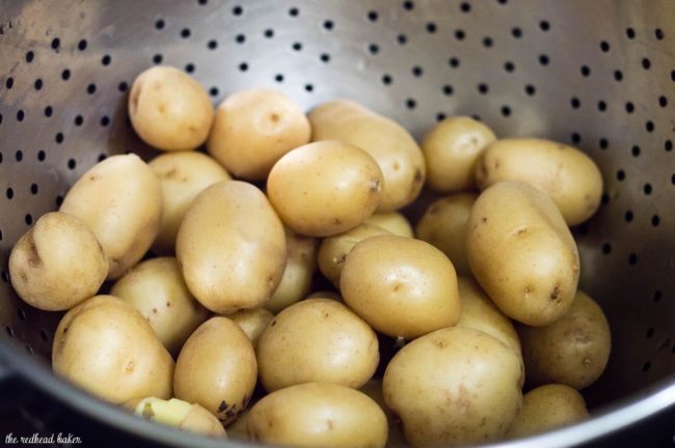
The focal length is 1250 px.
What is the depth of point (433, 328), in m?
0.460
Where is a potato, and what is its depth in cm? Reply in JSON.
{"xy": [522, 252], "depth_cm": 46.2}
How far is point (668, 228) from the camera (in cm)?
50.1
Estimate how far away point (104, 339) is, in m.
0.436
